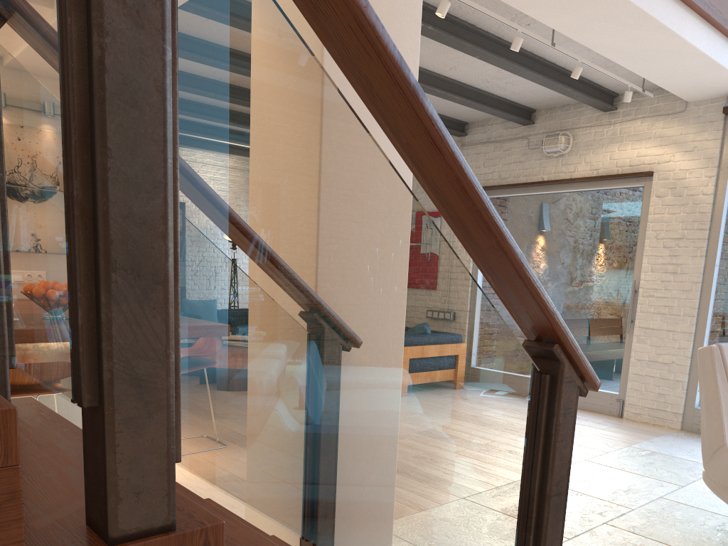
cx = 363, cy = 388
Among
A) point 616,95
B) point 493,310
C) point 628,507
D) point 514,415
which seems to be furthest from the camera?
point 616,95

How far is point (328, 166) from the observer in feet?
3.08

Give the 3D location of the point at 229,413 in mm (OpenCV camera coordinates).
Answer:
(-194, 36, 894)

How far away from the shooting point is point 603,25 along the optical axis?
3871 mm

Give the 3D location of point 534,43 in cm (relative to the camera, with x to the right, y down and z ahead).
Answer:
(129, -260, 468)

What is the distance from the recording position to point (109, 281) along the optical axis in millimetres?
717

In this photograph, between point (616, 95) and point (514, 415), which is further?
point (616, 95)

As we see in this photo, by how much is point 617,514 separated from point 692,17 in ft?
10.7

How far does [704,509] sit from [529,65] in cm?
360

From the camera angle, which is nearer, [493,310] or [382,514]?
[382,514]

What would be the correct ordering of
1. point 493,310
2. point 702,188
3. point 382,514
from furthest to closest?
1. point 702,188
2. point 493,310
3. point 382,514

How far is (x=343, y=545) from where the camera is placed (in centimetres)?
109

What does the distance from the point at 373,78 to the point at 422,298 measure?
37cm

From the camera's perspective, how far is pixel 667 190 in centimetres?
556

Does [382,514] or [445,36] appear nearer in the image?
[382,514]

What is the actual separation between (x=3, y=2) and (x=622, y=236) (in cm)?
617

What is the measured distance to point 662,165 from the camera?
18.3 feet

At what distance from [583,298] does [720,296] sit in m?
1.29

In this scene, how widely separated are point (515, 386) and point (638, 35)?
12.3ft

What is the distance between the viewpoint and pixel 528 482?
1.46 metres

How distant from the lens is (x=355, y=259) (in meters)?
1.00

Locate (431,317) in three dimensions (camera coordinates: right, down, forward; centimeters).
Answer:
(12, -13, 114)

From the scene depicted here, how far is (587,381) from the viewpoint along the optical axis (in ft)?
4.90
